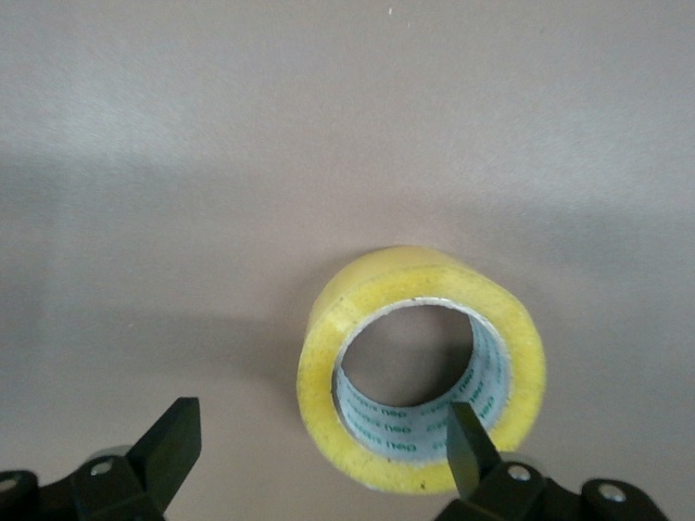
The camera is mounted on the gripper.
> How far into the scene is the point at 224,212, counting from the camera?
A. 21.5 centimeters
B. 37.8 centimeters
A. 21.5 centimeters
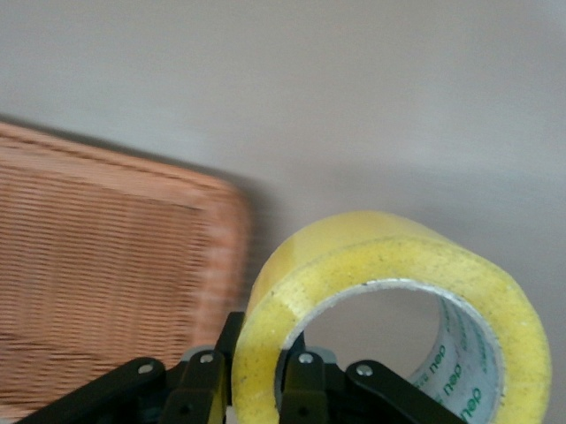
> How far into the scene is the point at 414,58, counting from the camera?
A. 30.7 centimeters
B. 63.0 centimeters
A. 30.7 centimeters
